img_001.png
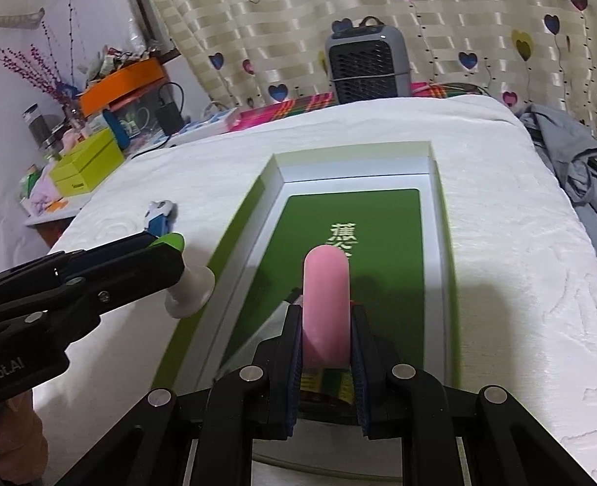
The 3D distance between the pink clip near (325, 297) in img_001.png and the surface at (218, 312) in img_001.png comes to 111 millimeters.
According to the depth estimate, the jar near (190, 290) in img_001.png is 144 millimeters from the camera.
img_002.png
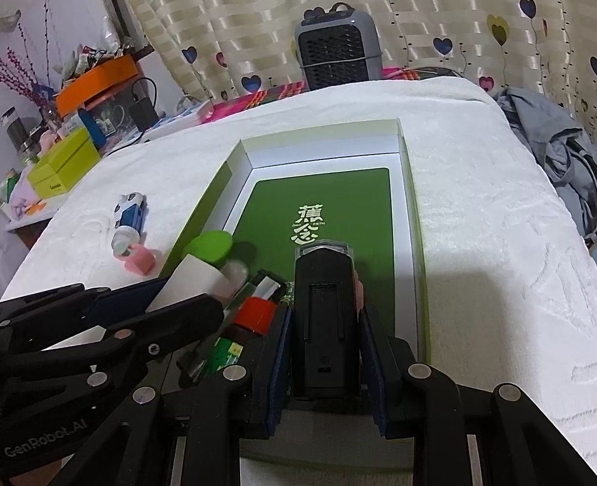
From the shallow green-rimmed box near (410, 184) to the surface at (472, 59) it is 644 millimeters.
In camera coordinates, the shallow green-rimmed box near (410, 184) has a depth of 169 millimeters.
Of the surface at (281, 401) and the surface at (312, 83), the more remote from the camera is the surface at (312, 83).
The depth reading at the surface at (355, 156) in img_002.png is 259 millimeters.
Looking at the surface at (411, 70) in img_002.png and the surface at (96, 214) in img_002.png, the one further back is the surface at (411, 70) in img_002.png.
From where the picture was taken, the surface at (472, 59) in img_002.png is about 534 millimeters away.
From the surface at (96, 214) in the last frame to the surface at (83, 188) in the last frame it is 177 millimeters.
